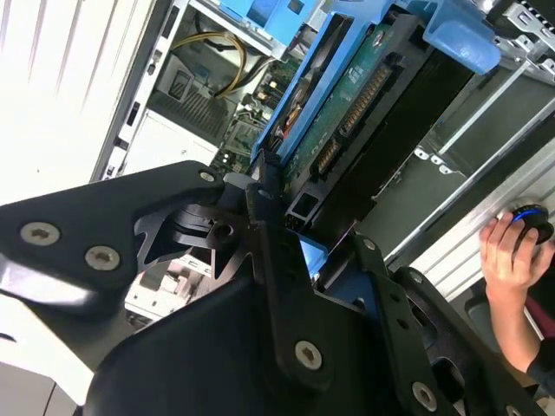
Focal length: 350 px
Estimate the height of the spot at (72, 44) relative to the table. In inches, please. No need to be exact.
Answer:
Its height is 0 in.
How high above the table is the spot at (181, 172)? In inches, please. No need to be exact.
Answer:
It's 16 in up.
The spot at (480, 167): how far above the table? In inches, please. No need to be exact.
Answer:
It's 7 in up.
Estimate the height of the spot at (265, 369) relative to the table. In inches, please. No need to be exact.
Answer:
Its height is 18 in.
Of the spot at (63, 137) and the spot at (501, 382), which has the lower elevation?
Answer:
The spot at (63, 137) is lower.
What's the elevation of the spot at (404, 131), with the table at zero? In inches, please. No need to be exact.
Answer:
It's 15 in up.
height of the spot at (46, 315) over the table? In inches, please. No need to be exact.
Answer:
Its height is 18 in.
